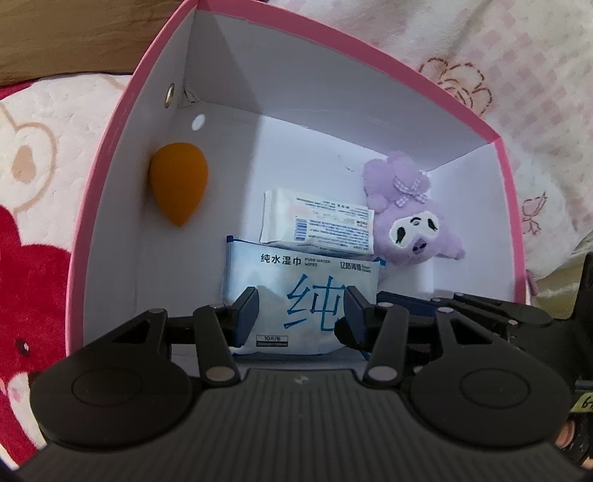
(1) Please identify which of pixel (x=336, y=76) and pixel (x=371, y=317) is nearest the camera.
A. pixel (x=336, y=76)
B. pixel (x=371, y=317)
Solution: B
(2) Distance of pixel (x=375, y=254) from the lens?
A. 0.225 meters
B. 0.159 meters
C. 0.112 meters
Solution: A
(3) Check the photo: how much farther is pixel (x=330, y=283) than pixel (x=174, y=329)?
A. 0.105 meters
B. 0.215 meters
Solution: A
